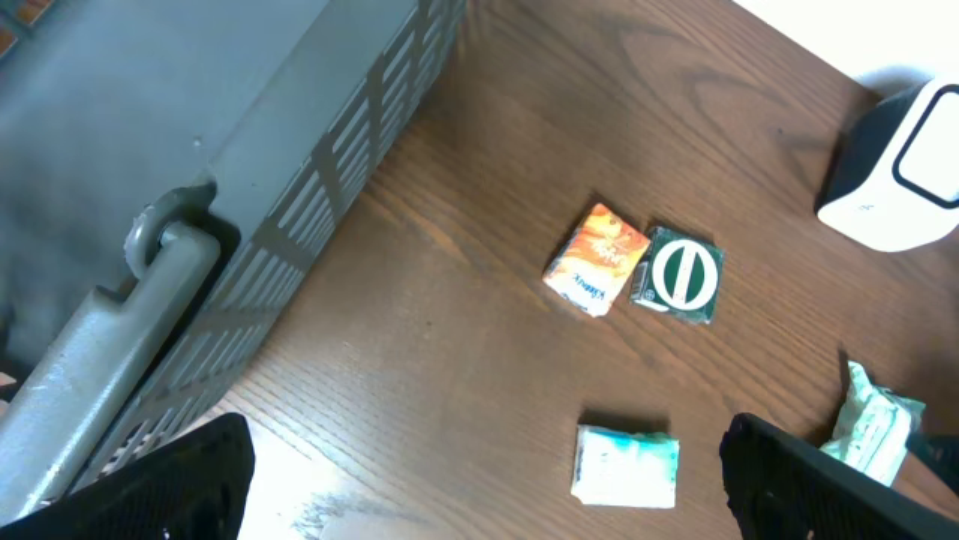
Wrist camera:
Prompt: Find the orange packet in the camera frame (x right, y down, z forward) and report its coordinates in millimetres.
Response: (81, -2, 369)

